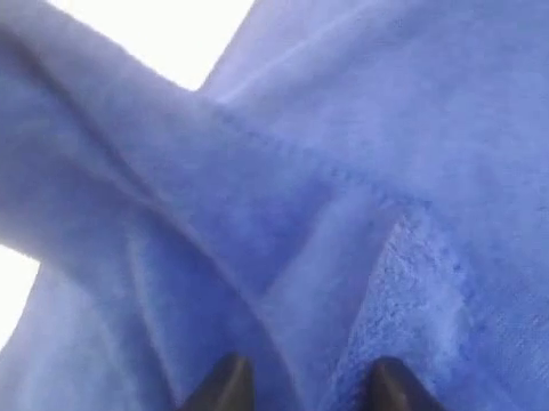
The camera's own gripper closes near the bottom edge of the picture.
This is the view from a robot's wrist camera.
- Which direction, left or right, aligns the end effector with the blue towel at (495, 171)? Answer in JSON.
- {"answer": "right"}
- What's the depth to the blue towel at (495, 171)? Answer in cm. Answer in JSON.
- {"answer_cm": 13.9}
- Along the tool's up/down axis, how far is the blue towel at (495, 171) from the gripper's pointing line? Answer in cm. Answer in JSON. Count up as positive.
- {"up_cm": 4.1}
